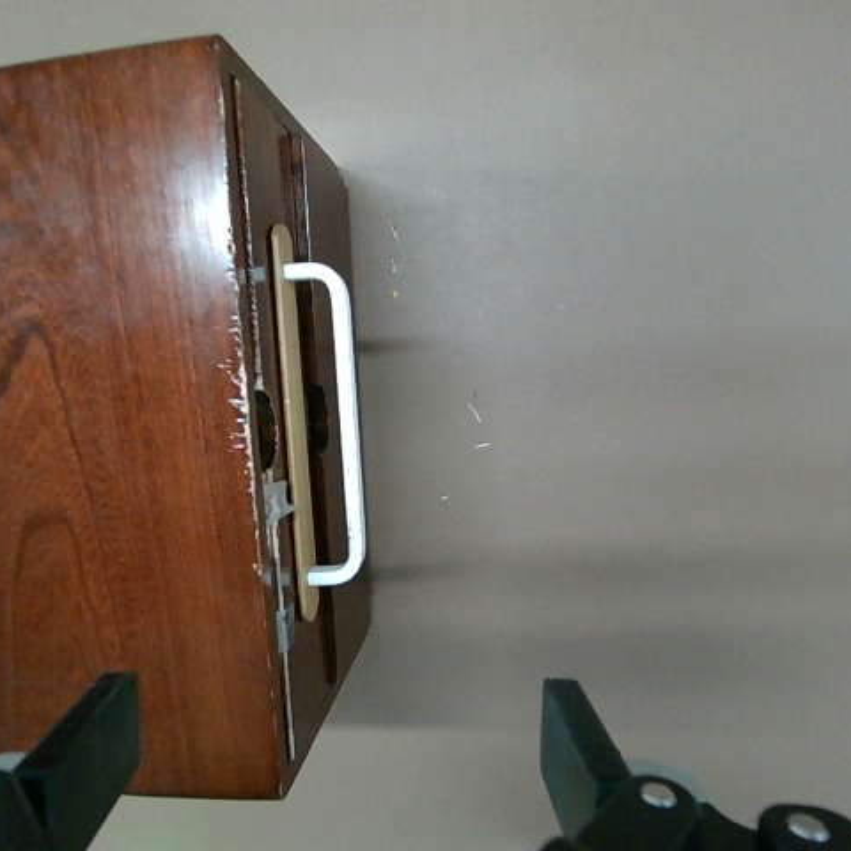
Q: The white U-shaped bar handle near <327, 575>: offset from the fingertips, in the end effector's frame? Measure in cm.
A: 2 centimeters left, 3 centimeters down, 19 centimeters forward
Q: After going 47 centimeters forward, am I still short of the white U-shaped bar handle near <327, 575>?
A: no
